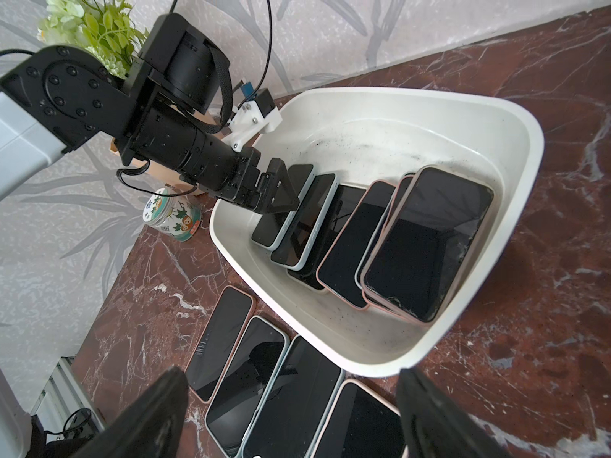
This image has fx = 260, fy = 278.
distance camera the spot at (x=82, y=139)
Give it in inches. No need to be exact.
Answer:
8 in.
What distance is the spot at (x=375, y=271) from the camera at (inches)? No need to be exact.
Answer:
11 in.
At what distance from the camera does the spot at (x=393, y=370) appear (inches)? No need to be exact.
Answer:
8 in.
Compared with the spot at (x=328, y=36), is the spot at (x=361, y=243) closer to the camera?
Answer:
Yes.
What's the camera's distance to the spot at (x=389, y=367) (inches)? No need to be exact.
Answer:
8 in.
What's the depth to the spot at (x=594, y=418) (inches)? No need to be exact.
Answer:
8 in.
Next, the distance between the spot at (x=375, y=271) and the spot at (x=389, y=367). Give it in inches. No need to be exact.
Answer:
4 in.
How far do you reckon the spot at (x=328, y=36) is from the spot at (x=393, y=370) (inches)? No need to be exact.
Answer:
21 in.
